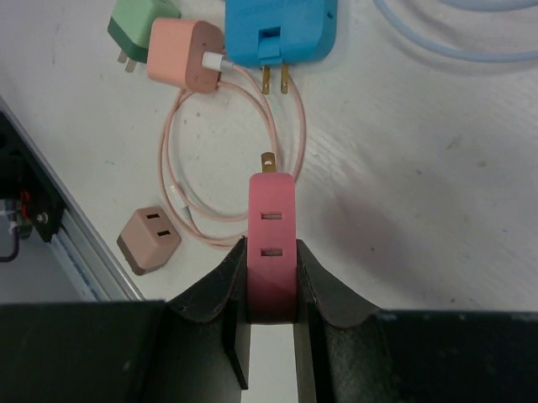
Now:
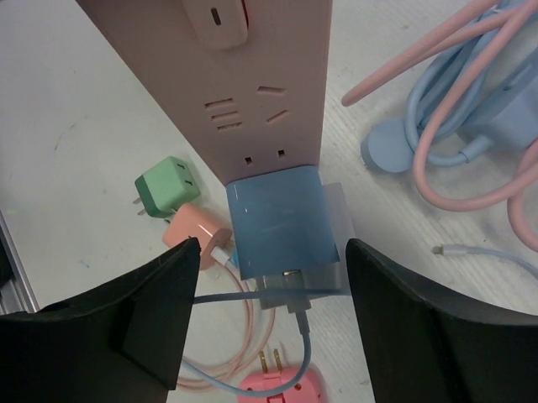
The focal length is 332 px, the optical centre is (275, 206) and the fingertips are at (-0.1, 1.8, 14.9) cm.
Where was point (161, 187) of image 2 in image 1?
[131, 16]
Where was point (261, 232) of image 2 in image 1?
out of view
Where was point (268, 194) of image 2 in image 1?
out of view
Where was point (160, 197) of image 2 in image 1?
[134, 29]
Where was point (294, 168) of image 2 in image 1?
out of view
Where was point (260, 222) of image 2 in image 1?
out of view
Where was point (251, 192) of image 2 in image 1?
out of view
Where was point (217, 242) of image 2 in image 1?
[205, 45]
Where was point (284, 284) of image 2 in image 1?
out of view
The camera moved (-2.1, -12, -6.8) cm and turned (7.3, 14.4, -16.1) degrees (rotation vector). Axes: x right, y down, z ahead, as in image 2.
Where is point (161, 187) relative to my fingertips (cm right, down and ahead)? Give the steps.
Match in image 1: (131, 16)
Lens distortion: small
Without the rotation = (131, 16) rotated by (-7.3, -14.4, 16.1) degrees = (95, 3)
Shift in y = 3 − 187 = -184 px
Pixels from centre = 3 − 206 = -203 px
Depth = (focal length × move down − pixels from centre × move ahead) / shift = (332 × (-12) − (-203) × (-6.8)) / (-184) = (-3984 − 1380.4) / (-184) = -5364.4 / (-184) = 29.2 cm
Right of the camera = (x − centre x) × depth / focal length = (161 − 275) × 29.2 / 332 = -10.0 cm
Down from the camera = (y − centre y) × depth / focal length = (187 − 206) × 29.2 / 332 = -1.7 cm
Offset = (right, down, depth) − fingertips = (-10.0, -1.7, 29.2) − (-0.1, 1.8, 14.9) = (-9.9, -3.5, 14.3) cm
If I closed now, would that point be between the fingertips? no
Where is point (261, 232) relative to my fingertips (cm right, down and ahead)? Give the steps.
Match in image 1: out of view, so can't triangulate
Depth by eye ≈ 13.6 cm
Right of the camera = (x − centre x) × depth / focal length = (261 − 275) × 13.6 / 332 = -0.6 cm
Down from the camera = (y − centre y) × depth / focal length = (232 − 206) × 13.6 / 332 = 1.1 cm
Offset = (right, down, depth) − fingertips = (-0.6, 1.1, 13.6) − (-0.1, 1.8, 14.9) = (-0.5, -0.7, -1.3) cm
If I closed now, would that point be between the fingertips? maybe
